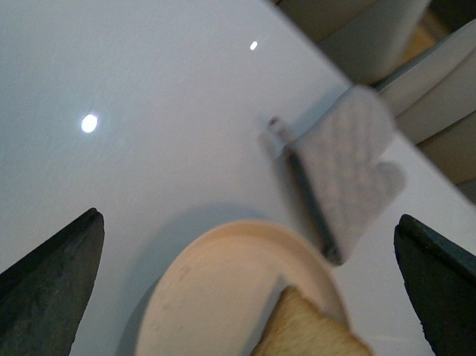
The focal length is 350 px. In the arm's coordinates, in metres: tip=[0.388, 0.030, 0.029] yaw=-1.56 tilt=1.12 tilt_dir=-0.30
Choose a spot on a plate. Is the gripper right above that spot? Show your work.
Plate: at (215, 285)
Spot straight below the gripper: (68, 291)
Offset right in the picture ≈ 0.120 m
Offset up in the picture ≈ 0.014 m
Picture right, in the arm's axes = (cos(yaw), sin(yaw)) = (cos(-1.56), sin(-1.56)) = (0.011, -1.000)
Picture up, in the arm's axes = (-sin(yaw), cos(yaw)) = (1.000, 0.011)
Move = offset right * picture right + offset up * picture up = 0.120 * (0.011, -1.000) + 0.014 * (1.000, 0.011) = (0.015, -0.120) m
Goal = tip + move = (0.388, 0.030) + (0.015, -0.120) = (0.403, -0.090) m
Length of the move = sqrt(0.015^2 + (-0.120)^2) = 0.121 m
Lined up (within 0.02 m)? 0.121 >= 0.02, so no
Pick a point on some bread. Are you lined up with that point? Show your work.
Bread: at (307, 330)
Spot straight below the gripper: (68, 291)
Offset right in the picture ≈ 0.205 m
Offset up in the picture ≈ -0.020 m
Picture right, in the arm's axes = (cos(yaw), sin(yaw)) = (cos(-1.56), sin(-1.56)) = (0.011, -1.000)
Picture up, in the arm's axes = (-sin(yaw), cos(yaw)) = (1.000, 0.011)
Move = offset right * picture right + offset up * picture up = 0.205 * (0.011, -1.000) + (-0.020) * (1.000, 0.011) = (-0.018, -0.205) m
Goal = tip + move = (0.388, 0.030) + (-0.018, -0.205) = (0.370, -0.175) m
Length of the move = sqrt((-0.018)^2 + (-0.205)^2) = 0.206 m
Lined up (within 0.02 m)? 0.206 >= 0.02, so no
